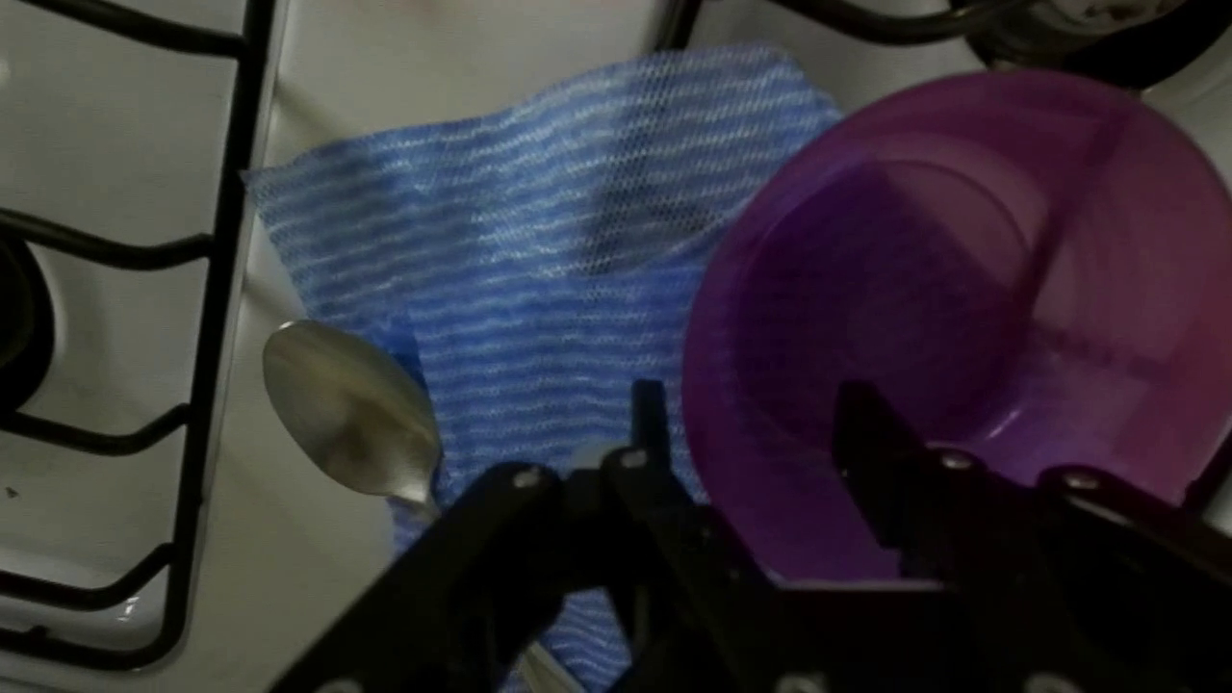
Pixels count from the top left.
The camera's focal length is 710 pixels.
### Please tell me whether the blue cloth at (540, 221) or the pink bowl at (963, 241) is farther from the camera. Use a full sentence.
Comparing how far the blue cloth at (540, 221) and the pink bowl at (963, 241) are from the camera, the farther is the blue cloth.

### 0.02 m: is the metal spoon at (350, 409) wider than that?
Yes

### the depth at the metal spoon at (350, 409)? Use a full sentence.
The camera is separated from the metal spoon at (350, 409) by 0.212 m.

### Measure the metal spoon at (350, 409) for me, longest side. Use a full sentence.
The span of the metal spoon at (350, 409) along its longest direction is 0.065 m.

